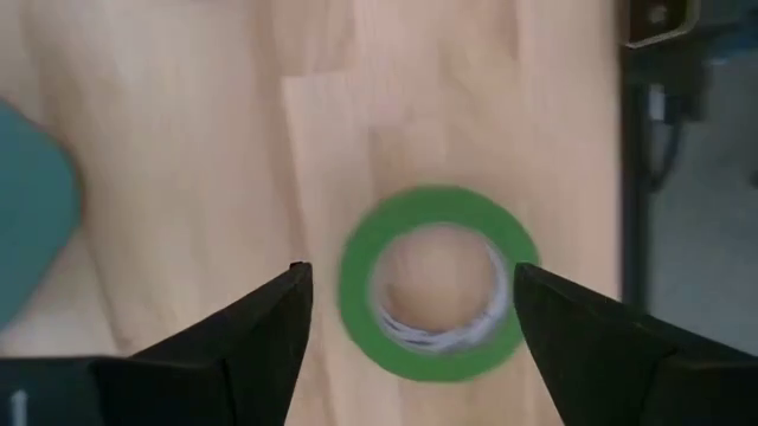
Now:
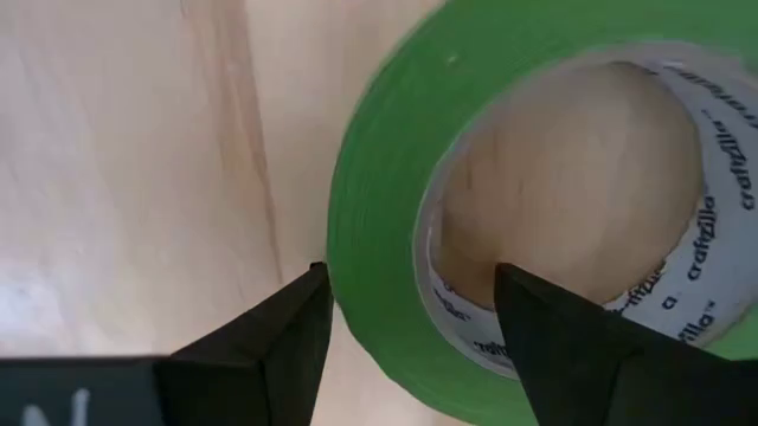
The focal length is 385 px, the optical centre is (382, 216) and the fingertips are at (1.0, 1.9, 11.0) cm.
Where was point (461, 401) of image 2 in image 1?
[402, 368]
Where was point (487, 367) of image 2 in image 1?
[413, 351]
